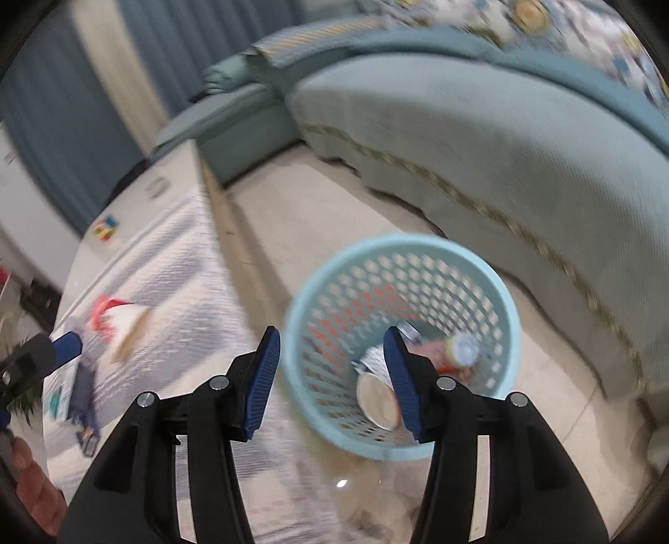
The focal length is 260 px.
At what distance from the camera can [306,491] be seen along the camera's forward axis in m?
0.137

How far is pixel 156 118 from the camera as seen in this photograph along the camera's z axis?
1.505 m

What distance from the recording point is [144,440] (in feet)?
0.147

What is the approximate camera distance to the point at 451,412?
6.2 cm

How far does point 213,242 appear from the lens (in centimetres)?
33.7

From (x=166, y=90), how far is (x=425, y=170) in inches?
85.94

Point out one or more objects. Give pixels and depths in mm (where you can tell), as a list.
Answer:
- teal sofa (501, 125): 336 mm
- white cup (375, 399): 351 mm
- light blue mesh basket (498, 285)
- pink bottle (453, 351): 311 mm
- colour cube (104, 227)

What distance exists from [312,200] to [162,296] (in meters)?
0.776

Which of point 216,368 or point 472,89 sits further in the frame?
point 472,89

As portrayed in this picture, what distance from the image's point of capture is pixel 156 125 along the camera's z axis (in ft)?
5.070

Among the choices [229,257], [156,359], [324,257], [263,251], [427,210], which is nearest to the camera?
[156,359]

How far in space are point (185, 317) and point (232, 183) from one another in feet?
4.049

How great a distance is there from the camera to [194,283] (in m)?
0.296

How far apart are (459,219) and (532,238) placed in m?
0.204

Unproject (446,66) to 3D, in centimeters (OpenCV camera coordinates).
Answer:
(32.0, -58.9, 50.9)

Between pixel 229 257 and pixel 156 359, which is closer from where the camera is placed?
pixel 156 359

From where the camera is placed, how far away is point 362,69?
2.196ft

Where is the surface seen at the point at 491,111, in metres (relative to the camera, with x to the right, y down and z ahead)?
(0.299, -0.307, 0.353)
